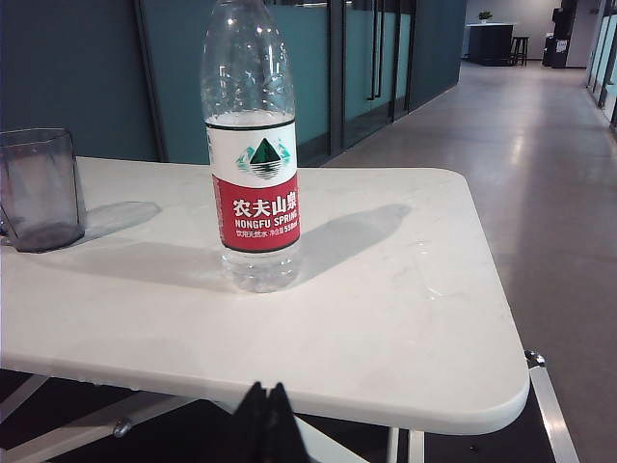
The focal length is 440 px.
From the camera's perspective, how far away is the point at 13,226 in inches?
15.82

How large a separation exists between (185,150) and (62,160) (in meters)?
1.835

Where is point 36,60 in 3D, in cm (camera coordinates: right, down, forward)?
(-92.8, -56.7, 146.6)

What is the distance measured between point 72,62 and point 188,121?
2.033 ft

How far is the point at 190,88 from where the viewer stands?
83.44 inches

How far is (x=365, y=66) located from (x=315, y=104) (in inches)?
38.39

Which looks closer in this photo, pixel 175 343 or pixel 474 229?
pixel 175 343

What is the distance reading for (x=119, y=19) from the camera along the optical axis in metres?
1.725

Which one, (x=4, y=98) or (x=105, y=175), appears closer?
(x=105, y=175)

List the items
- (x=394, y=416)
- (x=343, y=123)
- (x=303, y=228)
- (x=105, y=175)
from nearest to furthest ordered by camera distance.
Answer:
(x=394, y=416) < (x=303, y=228) < (x=105, y=175) < (x=343, y=123)

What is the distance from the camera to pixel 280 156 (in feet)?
0.976

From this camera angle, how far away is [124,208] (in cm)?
51.3

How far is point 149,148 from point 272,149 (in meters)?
1.837

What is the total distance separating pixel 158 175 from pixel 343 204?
0.965ft

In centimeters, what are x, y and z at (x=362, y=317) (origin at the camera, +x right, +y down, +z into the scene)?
(3.4, 6.1, 30.5)

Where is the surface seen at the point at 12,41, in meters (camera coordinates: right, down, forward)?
(-0.959, -0.597, 1.387)

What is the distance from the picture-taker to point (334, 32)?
333.0cm

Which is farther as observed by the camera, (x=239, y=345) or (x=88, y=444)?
(x=88, y=444)

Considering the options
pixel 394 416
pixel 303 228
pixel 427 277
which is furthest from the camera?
pixel 303 228

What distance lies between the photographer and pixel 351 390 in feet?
0.800

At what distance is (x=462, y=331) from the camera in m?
0.289

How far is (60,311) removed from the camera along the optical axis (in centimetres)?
32.3

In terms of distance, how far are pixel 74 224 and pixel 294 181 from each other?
0.245 metres
